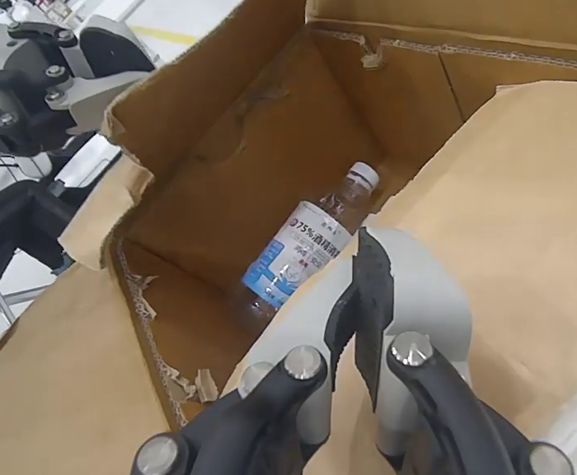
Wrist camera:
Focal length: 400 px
<question>Depth reading at the spot at <572, 217>?</question>
<answer>118 millimeters</answer>
<question>Depth reading at the spot at <228, 251>?</question>
<answer>377 millimeters</answer>
<question>Depth reading at the spot at <297, 370>?</question>
<answer>86 millimeters</answer>
<question>Depth reading at the spot at <129, 76>?</question>
<answer>227 millimeters</answer>
<question>Depth reading at the spot at <46, 332>?</question>
<answer>286 millimeters</answer>
<question>Depth reading at the spot at <25, 106>?</question>
<answer>215 millimeters</answer>
